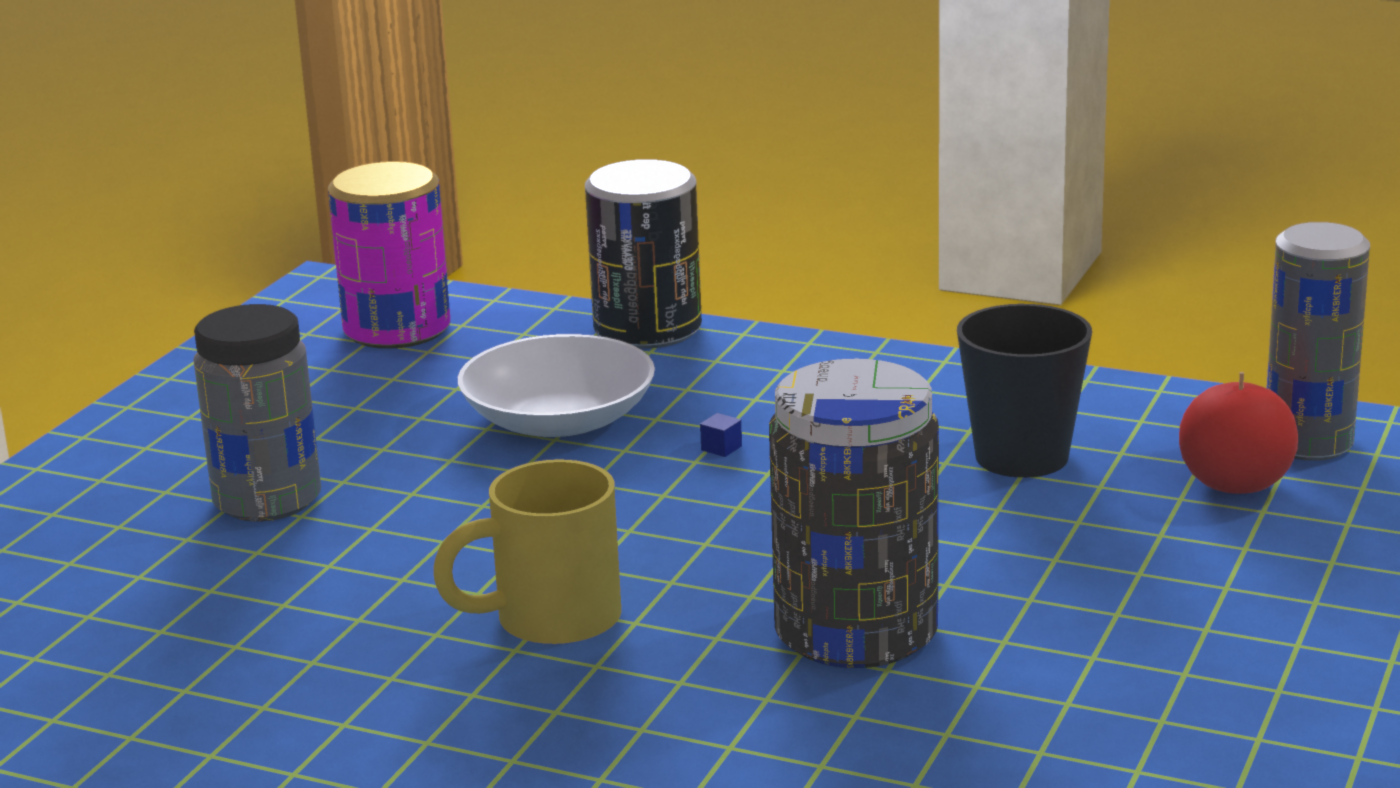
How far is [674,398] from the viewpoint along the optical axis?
1590mm

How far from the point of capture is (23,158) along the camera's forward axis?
4936mm

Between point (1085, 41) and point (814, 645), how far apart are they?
2834mm

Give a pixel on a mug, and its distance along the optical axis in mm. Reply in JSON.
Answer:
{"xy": [545, 553], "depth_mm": 1290}

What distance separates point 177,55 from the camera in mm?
5552

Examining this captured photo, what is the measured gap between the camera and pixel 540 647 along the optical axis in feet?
4.297

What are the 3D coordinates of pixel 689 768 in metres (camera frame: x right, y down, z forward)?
(-0.005, 0.181, 1.199)

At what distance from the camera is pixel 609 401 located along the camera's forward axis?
1578 mm

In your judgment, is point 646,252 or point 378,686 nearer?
point 378,686

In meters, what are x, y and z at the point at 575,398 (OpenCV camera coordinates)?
(-0.079, 0.003, 1.586)

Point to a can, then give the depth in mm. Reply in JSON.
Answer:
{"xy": [644, 253], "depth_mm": 1632}

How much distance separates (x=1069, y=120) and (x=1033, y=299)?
0.309m

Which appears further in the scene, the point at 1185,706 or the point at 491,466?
the point at 491,466

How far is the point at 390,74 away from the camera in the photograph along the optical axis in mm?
3995

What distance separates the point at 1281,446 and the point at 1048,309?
16.5 cm

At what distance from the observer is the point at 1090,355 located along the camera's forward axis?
152.37 inches

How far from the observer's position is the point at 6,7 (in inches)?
235.23

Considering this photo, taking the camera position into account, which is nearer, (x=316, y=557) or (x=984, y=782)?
(x=984, y=782)

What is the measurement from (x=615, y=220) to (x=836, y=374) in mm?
391
